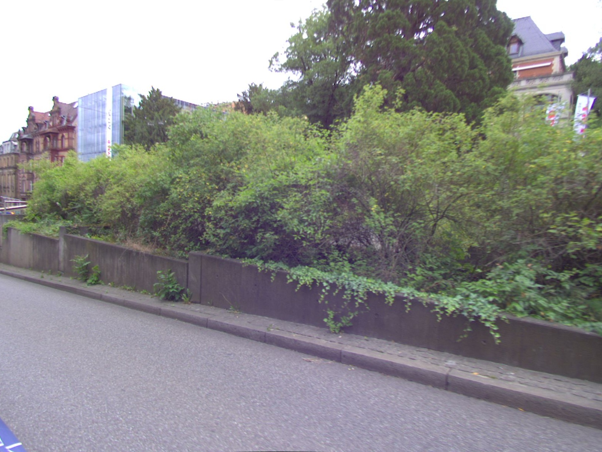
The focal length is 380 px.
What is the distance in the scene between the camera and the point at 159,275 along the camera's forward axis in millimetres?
7226

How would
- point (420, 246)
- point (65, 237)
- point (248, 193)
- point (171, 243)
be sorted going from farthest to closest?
point (65, 237) → point (171, 243) → point (248, 193) → point (420, 246)

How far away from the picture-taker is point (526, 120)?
5.31 m

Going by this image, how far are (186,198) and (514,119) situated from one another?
5.67 meters

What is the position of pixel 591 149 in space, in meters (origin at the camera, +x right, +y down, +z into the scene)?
(3.59, -0.92, 4.85)

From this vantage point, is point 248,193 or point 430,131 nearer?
point 430,131

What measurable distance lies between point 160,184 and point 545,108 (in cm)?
671

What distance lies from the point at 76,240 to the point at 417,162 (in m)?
8.81

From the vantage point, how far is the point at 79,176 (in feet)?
38.1

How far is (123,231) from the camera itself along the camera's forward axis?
911 centimetres

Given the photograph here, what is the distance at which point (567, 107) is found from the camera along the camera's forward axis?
494cm

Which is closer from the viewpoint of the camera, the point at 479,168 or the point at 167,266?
the point at 479,168

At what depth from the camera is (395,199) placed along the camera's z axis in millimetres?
5944

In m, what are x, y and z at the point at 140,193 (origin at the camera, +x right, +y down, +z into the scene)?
(-4.05, -0.80, 9.23)

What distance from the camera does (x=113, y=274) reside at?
27.6ft

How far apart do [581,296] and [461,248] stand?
2.27 metres

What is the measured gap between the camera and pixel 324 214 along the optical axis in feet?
16.9

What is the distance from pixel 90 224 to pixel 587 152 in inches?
482

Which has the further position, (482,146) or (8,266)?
(8,266)

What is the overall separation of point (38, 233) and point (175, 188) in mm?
7579

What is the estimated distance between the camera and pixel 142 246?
27.7ft

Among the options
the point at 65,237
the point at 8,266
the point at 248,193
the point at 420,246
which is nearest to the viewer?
the point at 420,246

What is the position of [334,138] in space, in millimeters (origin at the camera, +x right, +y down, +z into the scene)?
(473, -1221, 5388)
